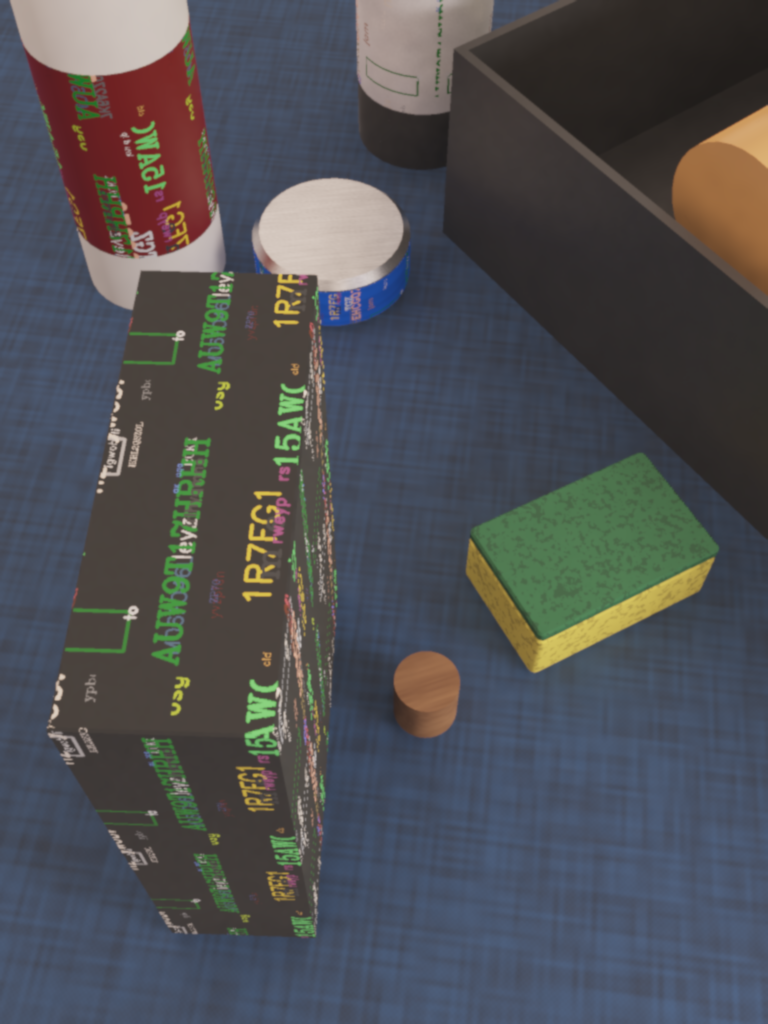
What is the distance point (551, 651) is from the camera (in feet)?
1.651

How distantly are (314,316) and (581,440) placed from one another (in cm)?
25.8

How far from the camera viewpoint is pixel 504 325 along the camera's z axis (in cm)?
62.9

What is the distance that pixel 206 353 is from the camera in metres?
0.349

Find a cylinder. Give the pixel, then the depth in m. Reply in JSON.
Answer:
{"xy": [426, 694], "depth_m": 0.481}

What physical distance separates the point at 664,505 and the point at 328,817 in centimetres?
20.1

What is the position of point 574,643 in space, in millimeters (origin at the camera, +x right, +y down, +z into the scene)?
(84, 58, 510)

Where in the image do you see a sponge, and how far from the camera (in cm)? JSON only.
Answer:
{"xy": [588, 560], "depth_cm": 50.4}

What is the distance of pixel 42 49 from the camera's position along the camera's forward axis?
0.505 m

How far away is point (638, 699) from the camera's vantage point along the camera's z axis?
0.510 meters

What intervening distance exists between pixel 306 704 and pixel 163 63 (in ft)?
1.011

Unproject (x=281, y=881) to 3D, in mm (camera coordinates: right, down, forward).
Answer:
(-34, 124, 388)

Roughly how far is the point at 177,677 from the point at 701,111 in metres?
0.577

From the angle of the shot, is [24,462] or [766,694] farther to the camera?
[24,462]

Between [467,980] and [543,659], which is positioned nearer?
[467,980]

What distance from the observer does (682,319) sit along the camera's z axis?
52.4 centimetres

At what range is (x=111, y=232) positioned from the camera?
1.927 feet

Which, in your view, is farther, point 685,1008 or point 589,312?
point 589,312

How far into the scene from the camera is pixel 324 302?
60.7cm
